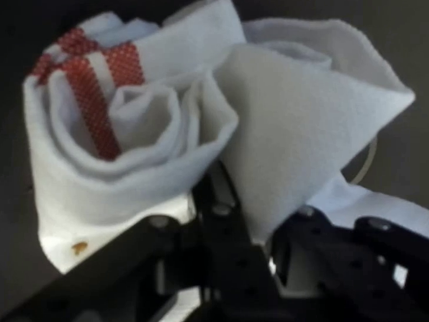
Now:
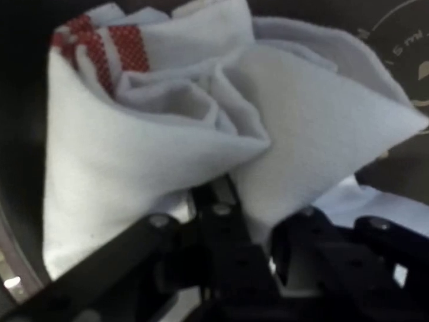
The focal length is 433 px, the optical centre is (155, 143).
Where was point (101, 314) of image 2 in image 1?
on the gripper
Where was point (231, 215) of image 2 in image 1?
on the gripper
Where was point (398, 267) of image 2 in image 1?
on the gripper
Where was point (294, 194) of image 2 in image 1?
moved
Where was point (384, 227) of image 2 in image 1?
on the gripper
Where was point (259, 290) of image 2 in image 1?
on the gripper
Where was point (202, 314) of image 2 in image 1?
on the gripper
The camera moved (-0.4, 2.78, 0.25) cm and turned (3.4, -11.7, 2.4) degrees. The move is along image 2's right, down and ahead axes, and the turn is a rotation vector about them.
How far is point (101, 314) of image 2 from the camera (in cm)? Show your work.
In image 1: it moves with the camera, so can't triangulate
Depth ≈ 8.9 cm
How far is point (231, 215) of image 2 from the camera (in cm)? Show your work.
In image 1: it moves with the camera, so can't triangulate
Depth ≈ 12.5 cm
